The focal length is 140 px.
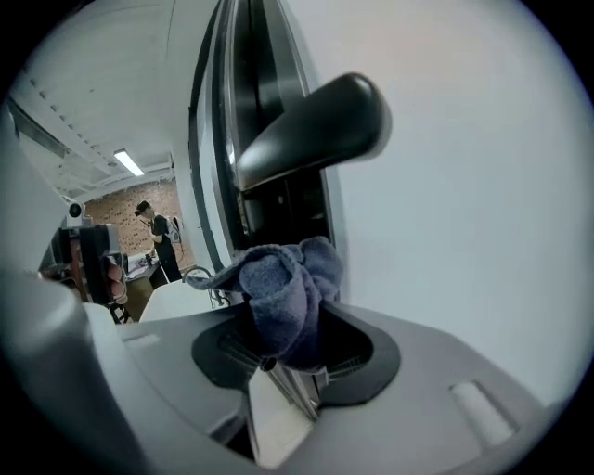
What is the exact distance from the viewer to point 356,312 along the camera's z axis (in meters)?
0.079

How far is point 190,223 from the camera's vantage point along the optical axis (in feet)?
6.951

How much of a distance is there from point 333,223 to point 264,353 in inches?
4.57

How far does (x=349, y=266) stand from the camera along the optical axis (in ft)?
0.392

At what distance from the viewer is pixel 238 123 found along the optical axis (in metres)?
0.131

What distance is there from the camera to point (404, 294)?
0.281 feet

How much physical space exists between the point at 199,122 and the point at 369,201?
2.130m

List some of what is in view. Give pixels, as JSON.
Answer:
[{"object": "handle", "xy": [316, 130]}, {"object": "glass", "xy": [465, 204]}, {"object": "person", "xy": [157, 240]}, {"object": "cloth", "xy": [283, 298]}]

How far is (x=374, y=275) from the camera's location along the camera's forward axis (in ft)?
0.336

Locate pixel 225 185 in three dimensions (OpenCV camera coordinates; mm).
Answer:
(-97, -64, 172)

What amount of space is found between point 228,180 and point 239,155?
4.4cm

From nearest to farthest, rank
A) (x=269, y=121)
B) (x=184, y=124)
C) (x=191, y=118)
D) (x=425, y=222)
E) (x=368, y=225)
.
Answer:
(x=425, y=222)
(x=368, y=225)
(x=269, y=121)
(x=191, y=118)
(x=184, y=124)

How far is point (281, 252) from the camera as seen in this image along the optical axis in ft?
0.313

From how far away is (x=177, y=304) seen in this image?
42.69 inches

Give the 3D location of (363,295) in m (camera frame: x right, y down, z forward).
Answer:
(0.062, 0.058, 0.115)

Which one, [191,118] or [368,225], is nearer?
[368,225]

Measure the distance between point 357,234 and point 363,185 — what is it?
0.038 metres

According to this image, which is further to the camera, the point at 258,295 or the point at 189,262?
the point at 189,262
